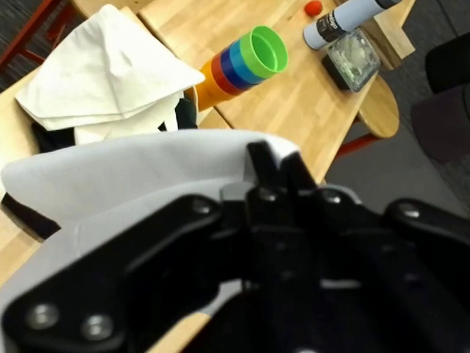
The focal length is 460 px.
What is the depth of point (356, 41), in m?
1.376
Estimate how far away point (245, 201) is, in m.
0.124
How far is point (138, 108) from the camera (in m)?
0.661
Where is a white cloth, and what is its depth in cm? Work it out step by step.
Location: (108, 83)
Edges: (75, 131), (151, 36)
Span in the image = √((151 − 75)² + (131 − 36)²) = 122 px
Actual span ≈ 18.4 cm
Distance from the camera = focal length × actual span ÷ span in the image = 460 × 18.4 ÷ 122 = 69.4 cm
